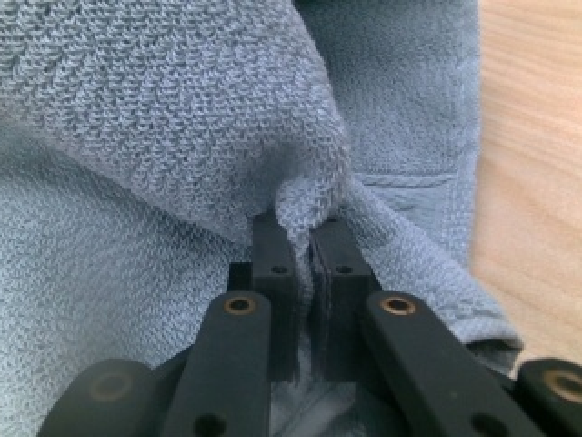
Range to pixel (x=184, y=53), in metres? I'd estimate 0.074 metres.
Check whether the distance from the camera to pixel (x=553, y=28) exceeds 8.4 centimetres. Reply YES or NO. YES
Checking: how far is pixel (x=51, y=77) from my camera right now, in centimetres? I'd estimate 6.8 centimetres.
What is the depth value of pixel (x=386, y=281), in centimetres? It's about 9.1 centimetres away.
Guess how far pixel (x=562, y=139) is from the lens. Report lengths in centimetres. It's roughly 14.2 centimetres from the lens.
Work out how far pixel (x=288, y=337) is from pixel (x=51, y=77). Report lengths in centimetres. 6.5 centimetres
